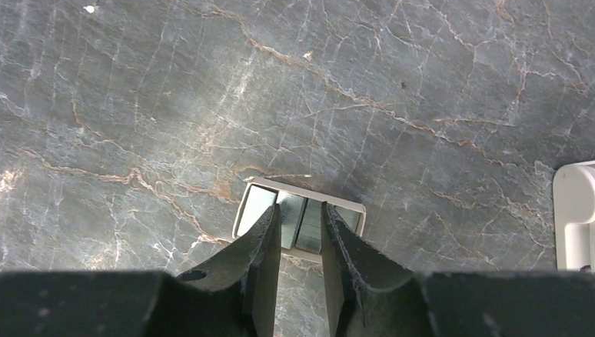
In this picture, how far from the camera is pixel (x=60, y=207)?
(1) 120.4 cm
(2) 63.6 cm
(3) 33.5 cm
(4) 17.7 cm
4

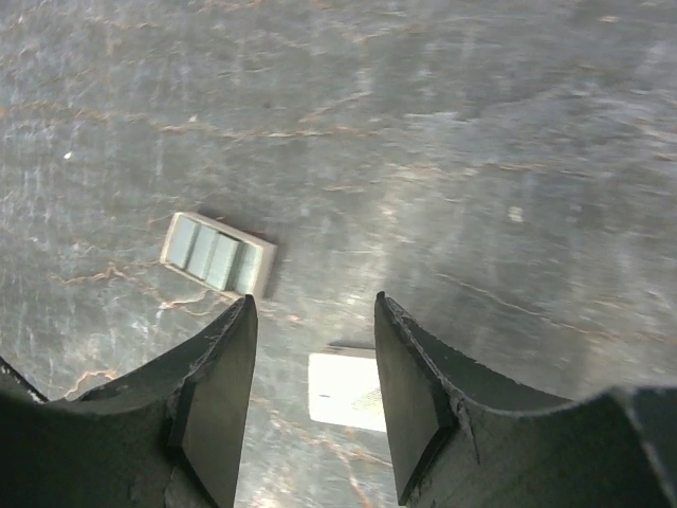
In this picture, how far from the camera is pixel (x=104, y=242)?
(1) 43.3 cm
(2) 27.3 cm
2

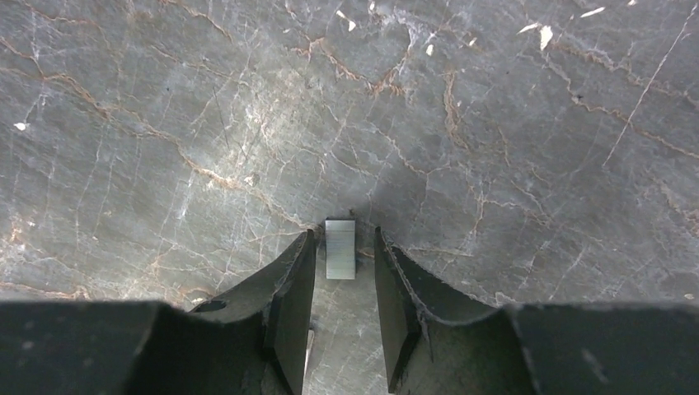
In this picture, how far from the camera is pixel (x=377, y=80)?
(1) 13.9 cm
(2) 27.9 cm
1

